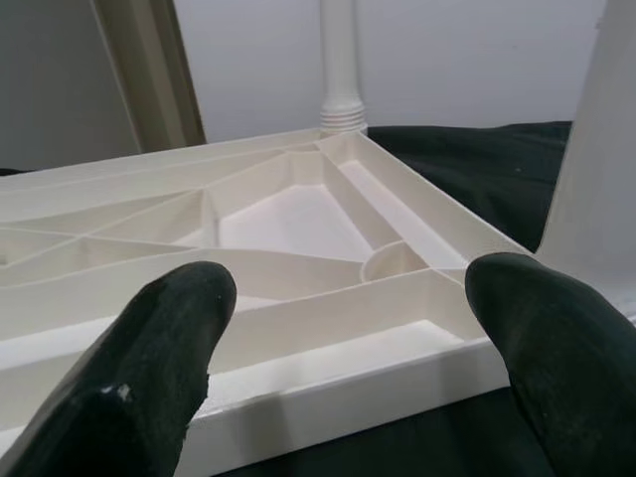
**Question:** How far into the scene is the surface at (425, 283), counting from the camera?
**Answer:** 19.9 cm.

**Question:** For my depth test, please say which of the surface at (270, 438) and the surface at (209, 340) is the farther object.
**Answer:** The surface at (270, 438).

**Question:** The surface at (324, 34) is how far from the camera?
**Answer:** 45.9 cm.

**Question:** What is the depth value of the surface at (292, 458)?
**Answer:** 16.4 cm.

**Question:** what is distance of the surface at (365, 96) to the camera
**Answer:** 48.1 cm.

